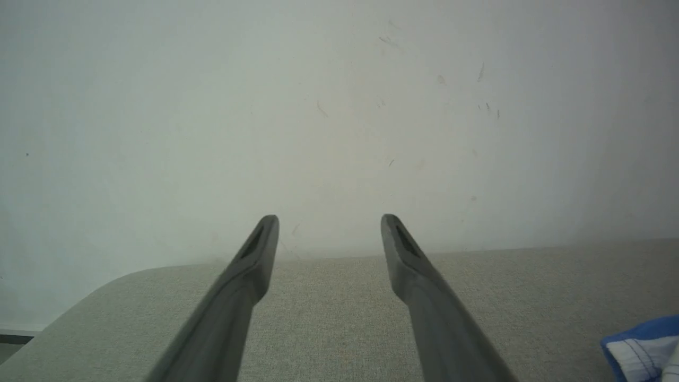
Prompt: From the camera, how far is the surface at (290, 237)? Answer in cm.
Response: Its depth is about 54.4cm.

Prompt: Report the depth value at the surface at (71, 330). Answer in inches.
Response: Estimated at 12.7in.

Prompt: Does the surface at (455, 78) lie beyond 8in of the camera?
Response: yes

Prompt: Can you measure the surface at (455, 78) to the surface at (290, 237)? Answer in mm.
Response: Best guess: 424mm.

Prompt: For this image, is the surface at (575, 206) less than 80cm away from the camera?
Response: yes

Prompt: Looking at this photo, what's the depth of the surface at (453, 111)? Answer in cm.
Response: I'd say 44.1cm.

